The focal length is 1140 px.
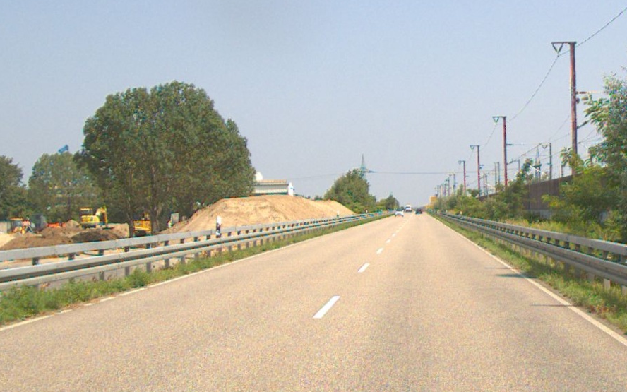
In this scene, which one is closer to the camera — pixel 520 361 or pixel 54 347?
pixel 520 361

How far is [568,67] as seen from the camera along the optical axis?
74029 mm

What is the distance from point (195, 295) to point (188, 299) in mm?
561

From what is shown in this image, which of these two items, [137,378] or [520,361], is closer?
[137,378]

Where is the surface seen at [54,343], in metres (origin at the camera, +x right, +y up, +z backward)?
(-2.88, -1.58, -13.21)

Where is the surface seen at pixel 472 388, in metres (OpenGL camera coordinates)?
(1.35, -1.57, -9.66)

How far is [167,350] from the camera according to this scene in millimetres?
12367

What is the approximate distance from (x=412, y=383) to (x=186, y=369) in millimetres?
2277

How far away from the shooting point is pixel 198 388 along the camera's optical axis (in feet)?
32.2

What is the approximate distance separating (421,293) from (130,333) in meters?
6.98

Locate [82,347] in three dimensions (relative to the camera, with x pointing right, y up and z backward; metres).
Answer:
(-2.50, -1.57, -12.81)

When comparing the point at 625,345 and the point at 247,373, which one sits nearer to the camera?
the point at 247,373

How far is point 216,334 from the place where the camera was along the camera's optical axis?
13851mm

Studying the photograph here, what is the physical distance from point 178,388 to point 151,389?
0.23 metres

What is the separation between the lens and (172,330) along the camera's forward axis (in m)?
14.4

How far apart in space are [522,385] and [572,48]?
6717 centimetres

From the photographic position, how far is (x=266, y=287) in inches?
858

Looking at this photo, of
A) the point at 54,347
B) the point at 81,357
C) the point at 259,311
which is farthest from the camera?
the point at 259,311

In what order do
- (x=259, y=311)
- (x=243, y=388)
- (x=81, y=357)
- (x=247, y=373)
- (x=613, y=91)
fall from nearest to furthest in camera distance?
(x=243, y=388), (x=247, y=373), (x=81, y=357), (x=259, y=311), (x=613, y=91)

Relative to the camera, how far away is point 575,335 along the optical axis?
1338 cm

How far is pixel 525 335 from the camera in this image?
528 inches

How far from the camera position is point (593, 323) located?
48.3 ft

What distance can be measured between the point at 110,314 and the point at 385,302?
14.0 feet
